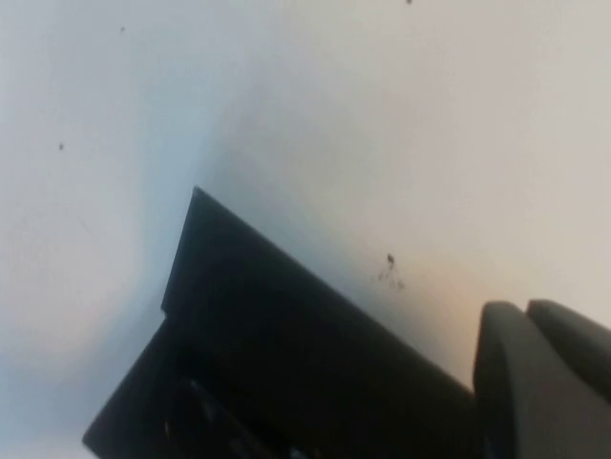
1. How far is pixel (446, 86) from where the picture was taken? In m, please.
Around 0.289 m
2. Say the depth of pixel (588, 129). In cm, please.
Around 27.5 cm
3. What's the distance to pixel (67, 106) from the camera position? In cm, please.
Around 33.5 cm
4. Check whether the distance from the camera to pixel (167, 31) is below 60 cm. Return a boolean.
True
